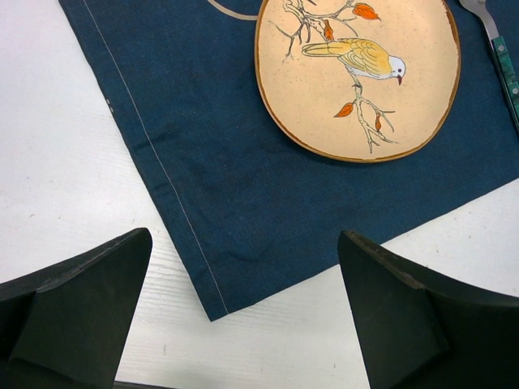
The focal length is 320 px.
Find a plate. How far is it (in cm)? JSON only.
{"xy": [359, 77], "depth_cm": 30.3}
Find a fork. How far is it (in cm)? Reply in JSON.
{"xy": [491, 28], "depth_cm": 32.1}
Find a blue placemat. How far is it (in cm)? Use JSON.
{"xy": [255, 208], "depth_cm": 29.8}
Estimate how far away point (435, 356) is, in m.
0.07
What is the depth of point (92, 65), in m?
0.28
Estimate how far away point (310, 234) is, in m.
0.30
